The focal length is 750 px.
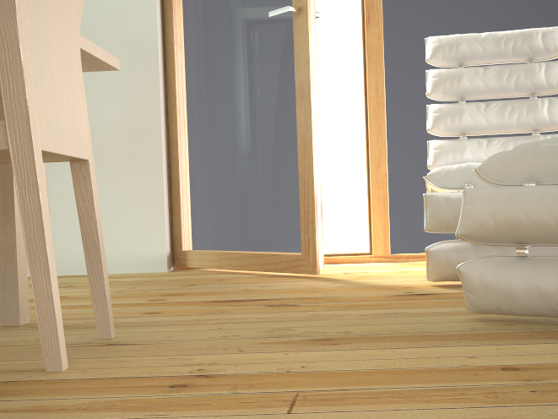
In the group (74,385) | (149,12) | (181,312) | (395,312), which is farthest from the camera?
(149,12)

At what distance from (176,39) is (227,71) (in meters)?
0.41

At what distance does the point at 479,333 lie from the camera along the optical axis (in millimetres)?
1512

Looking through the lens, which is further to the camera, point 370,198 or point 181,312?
point 370,198

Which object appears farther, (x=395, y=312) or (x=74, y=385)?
(x=395, y=312)

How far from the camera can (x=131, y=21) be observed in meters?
3.37

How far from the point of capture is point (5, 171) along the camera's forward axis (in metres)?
1.87

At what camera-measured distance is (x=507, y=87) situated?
2974mm

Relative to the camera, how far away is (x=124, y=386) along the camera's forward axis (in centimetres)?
117

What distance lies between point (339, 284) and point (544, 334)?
1.14 meters

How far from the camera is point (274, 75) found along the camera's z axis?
2.95 m

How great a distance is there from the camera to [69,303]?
2.31 meters

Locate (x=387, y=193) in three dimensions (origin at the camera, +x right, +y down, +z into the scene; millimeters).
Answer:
(499, -72, 3443)

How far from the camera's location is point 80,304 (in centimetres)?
228

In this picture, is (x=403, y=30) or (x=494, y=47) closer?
(x=494, y=47)

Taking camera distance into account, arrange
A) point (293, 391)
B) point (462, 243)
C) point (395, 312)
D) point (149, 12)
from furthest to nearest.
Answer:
point (149, 12) → point (462, 243) → point (395, 312) → point (293, 391)

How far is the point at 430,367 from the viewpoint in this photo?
1213 millimetres

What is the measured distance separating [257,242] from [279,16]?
0.90 metres

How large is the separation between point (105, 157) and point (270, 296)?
4.61 ft

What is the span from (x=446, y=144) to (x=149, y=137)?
131 centimetres

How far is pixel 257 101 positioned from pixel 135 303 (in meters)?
1.12

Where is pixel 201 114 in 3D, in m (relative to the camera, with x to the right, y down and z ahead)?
(-0.34, -0.42, 3.31)

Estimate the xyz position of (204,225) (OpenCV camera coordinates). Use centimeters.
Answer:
(-33, 7, 332)
